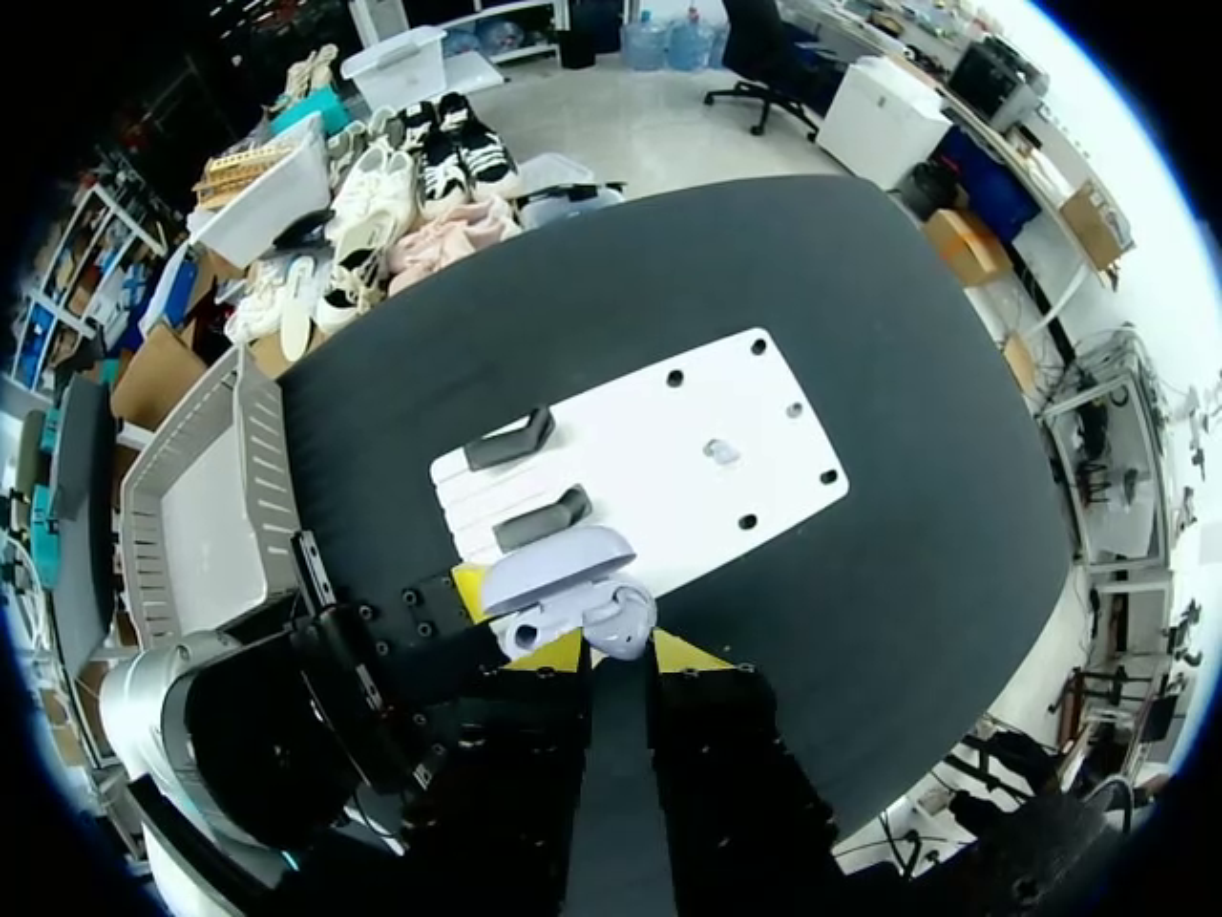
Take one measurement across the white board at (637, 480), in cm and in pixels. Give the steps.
Real span: about 15.8 cm
Edges: (596, 388), (683, 583)
Span in the image = sqrt((683 - 596)^2 + (583 - 388)^2) = 214 px
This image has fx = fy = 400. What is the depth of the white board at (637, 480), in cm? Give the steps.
Depth = focal length * real span / span in the image = 400 * 15.8 / 214 = 29.5 cm
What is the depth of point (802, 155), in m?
1.391
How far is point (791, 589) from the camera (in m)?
0.286
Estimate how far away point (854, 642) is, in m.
0.279
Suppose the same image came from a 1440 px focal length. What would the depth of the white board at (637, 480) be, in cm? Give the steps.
Depth = focal length * real span / span in the image = 1440 * 15.8 / 214 = 106.3 cm
